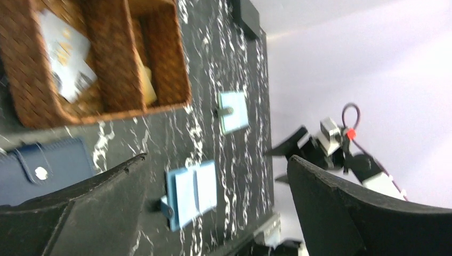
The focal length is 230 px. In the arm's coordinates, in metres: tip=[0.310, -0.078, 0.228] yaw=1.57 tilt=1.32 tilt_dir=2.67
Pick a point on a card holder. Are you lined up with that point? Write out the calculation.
Card holder: at (42, 168)
Where the gripper would land if lowered vertically: (60, 161)
Offset right in the picture ≈ -0.016 m
Offset up in the picture ≈ -0.008 m
Picture right, in the arm's axes = (cos(yaw), sin(yaw)) = (cos(1.57), sin(1.57)) = (0.001, 1.000)
Picture up, in the arm's axes = (-sin(yaw), cos(yaw)) = (-1.000, 0.001)
Move = offset right · picture right + offset up · picture up = -0.016 · (0.001, 1.000) + (-0.008) · (-1.000, 0.001) = (0.008, -0.016) m
New position = tip + move = (0.310, -0.078) + (0.008, -0.016) = (0.318, -0.094) m
Length of the move = √(0.008² + (-0.016)²) = 0.018 m
Lined up (within 0.02 m)? 0.018 < 0.02, so yes
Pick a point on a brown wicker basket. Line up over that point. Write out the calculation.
Brown wicker basket: at (129, 28)
Where the gripper would land if lowered vertically: (60, 161)
Offset right in the picture ≈ 0.026 m
Offset up in the picture ≈ 0.151 m
Picture right, in the arm's axes = (cos(yaw), sin(yaw)) = (cos(1.57), sin(1.57)) = (0.001, 1.000)
Picture up, in the arm's axes = (-sin(yaw), cos(yaw)) = (-1.000, 0.001)
Move = offset right · picture right + offset up · picture up = 0.026 · (0.001, 1.000) + 0.151 · (-1.000, 0.001) = (-0.151, 0.026) m
New position = tip + move = (0.310, -0.078) + (-0.151, 0.026) = (0.159, -0.052) m
Length of the move = √((-0.151)² + 0.026²) = 0.153 m
Lined up to begin with (within 0.02 m)? 0.153 ≥ 0.02, so no
